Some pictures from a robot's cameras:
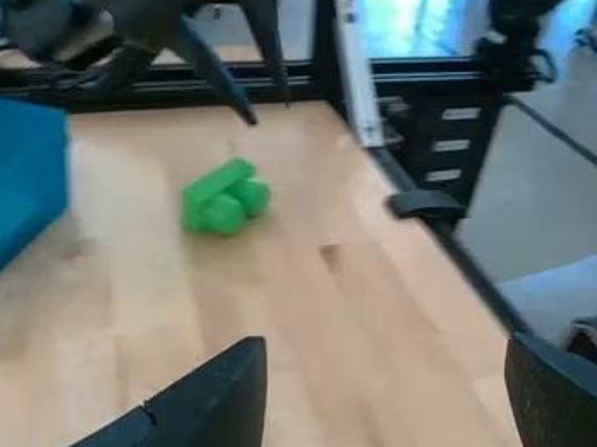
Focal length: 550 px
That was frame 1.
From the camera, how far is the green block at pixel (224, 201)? I'd estimate 39.0 centimeters.
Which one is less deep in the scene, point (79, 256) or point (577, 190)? Point (79, 256), by the look of it.
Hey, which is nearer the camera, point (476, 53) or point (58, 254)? That would be point (58, 254).
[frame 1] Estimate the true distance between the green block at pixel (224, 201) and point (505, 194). About 187.7 centimeters apart.
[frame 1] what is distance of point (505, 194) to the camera Roughly 206.1 centimeters.
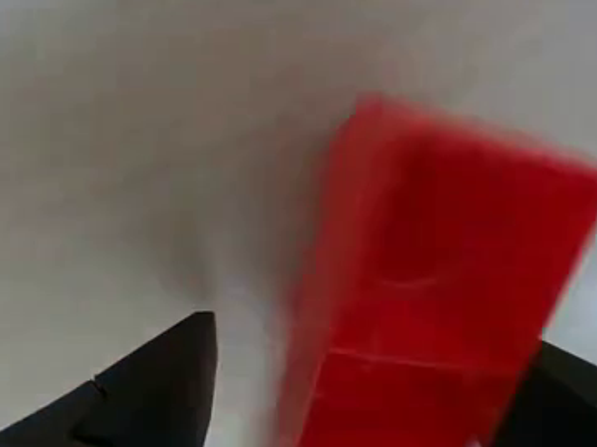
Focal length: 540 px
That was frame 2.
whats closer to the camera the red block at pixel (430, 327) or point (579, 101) The red block at pixel (430, 327) is closest.
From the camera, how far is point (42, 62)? Its depth is about 9.2 centimeters.
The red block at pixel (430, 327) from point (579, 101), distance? Estimated: 6.5 centimeters.
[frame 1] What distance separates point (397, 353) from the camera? About 31.5 centimeters.
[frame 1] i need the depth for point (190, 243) Roughly 39.1 centimeters.
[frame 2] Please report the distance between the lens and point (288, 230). It's roughly 11.5 centimeters from the lens.
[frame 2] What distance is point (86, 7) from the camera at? 8.9 centimeters.
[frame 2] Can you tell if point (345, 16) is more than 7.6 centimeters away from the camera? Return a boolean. True
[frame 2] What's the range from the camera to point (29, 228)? Roughly 10.5 centimeters.
